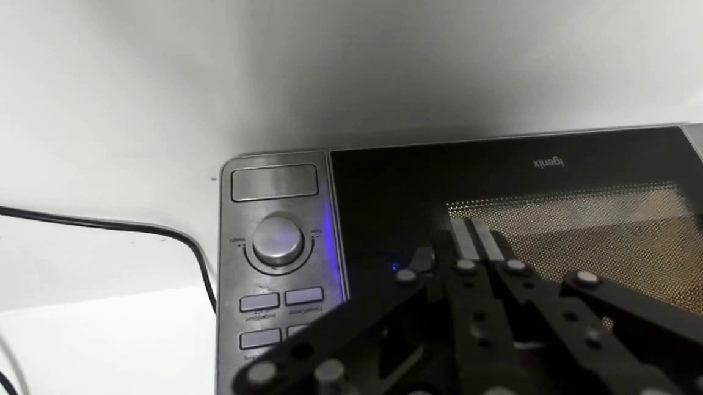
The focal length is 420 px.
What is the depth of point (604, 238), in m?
0.310
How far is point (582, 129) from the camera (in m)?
0.368
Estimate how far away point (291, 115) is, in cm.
29.6
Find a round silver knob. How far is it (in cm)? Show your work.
Pixel: (278, 240)
Opposite edges: (252, 241), (303, 241)
Size in pixels = 303 - 252 = 51 px
Actual size ≈ 3.2 cm
Depth = focal length * actual size / size in pixels = 420 * 3.2 / 51 = 26.4 cm
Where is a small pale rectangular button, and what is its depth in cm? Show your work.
Pixel: (259, 302)
Opposite edges: (239, 304), (279, 299)
Size in pixels = sqrt((279 - 239)^2 + (304 - 299)^2) = 40 px
Actual size ≈ 2.4 cm
Depth = focal length * actual size / size in pixels = 420 * 2.4 / 40 = 25.2 cm
